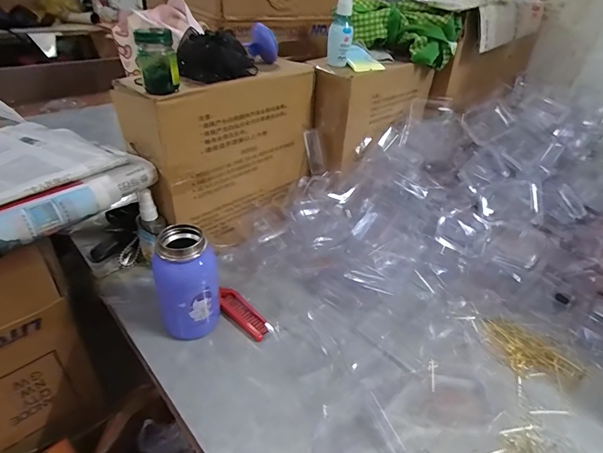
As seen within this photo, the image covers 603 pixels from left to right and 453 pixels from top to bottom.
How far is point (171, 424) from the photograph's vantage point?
670mm

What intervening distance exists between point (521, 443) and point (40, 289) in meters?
0.618

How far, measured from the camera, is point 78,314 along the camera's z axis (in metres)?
0.828

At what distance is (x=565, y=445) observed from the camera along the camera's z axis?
0.410 meters

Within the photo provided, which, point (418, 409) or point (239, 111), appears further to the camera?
point (239, 111)

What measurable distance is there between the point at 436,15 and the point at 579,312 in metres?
0.546

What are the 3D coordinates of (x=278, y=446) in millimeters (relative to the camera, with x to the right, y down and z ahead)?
(-24, 229, 386)

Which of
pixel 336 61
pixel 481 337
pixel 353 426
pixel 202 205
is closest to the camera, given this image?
pixel 353 426

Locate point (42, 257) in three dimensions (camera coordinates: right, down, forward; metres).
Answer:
(-0.341, 0.041, 0.486)

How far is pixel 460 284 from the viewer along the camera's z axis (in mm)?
561

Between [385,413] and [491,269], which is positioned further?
[491,269]

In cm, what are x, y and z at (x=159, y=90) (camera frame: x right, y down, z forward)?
(-17.3, -16.7, 45.2)

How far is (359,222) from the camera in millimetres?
598

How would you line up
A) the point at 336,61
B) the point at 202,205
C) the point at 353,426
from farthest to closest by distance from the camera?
the point at 336,61 → the point at 202,205 → the point at 353,426

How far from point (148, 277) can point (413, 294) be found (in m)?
0.405

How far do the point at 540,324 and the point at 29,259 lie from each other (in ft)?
2.291

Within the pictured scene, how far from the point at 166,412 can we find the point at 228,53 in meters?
0.611

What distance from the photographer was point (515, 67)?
88.9 cm

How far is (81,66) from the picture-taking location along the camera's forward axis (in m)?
1.244

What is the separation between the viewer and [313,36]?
80.0cm

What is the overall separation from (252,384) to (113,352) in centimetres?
60.5

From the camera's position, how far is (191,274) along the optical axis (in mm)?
424
